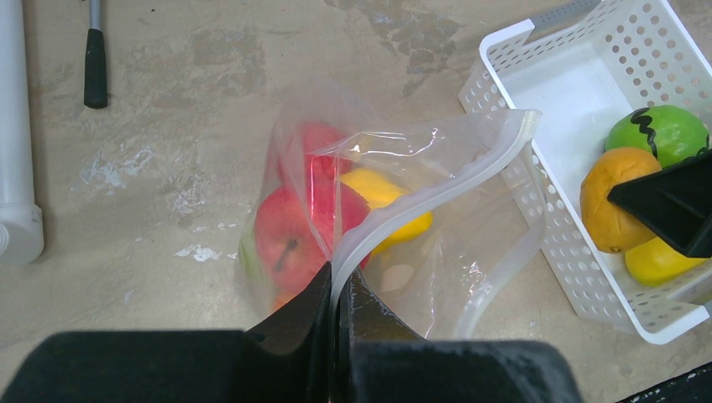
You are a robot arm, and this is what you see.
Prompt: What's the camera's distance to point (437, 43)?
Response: The depth is 0.410 meters.

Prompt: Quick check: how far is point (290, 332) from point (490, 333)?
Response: My estimate is 0.328 meters.

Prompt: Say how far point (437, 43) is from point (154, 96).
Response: Approximately 0.310 meters.

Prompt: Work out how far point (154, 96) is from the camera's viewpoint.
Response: It's about 0.360 meters away.

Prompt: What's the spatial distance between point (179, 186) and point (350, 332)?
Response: I get 0.325 meters.

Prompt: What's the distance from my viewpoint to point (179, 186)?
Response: Roughly 0.347 meters.

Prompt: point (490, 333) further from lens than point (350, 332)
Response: yes

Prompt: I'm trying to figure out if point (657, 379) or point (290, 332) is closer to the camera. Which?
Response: Point (290, 332) is in front.

